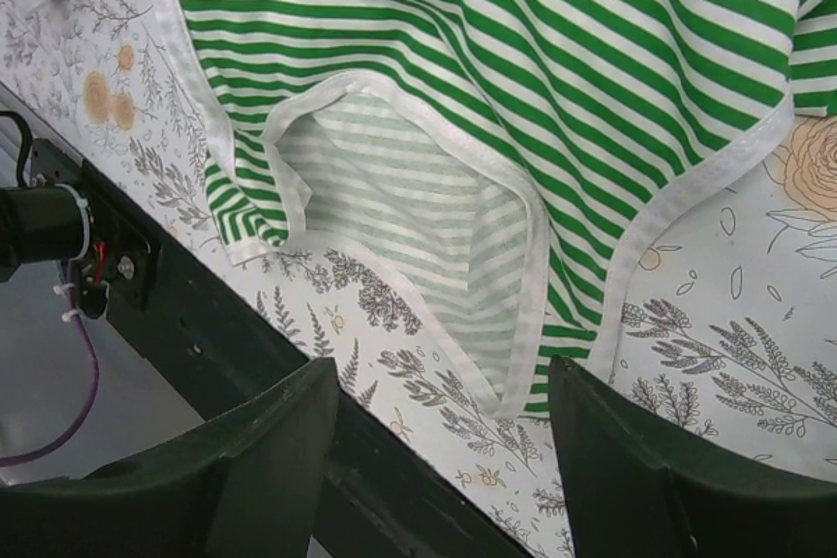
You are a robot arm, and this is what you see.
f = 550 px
* **sideways offset of the striped cloth at (587, 95) from fingertips (cm):** right: 5
* **fingers to the striped cloth at (587, 95) forward along the approach axis (cm):** 11
